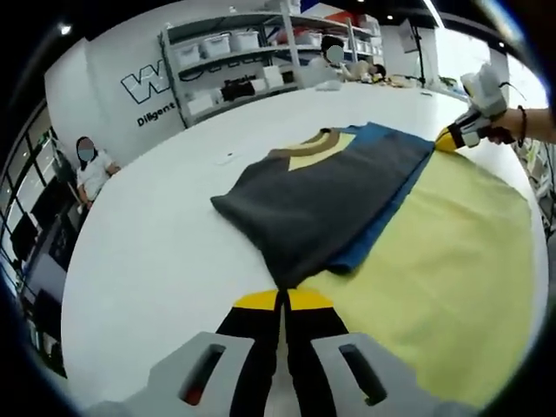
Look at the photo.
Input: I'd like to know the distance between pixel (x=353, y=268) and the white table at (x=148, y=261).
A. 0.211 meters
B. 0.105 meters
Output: A
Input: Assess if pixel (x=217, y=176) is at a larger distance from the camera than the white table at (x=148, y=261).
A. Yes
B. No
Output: A
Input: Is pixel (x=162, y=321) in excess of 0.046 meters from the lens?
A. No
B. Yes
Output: B
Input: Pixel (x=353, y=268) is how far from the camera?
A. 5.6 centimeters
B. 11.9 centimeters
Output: B
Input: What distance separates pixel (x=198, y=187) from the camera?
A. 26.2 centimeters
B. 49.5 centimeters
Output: A
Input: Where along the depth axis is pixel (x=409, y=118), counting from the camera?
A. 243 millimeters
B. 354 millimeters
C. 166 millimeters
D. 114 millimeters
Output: B
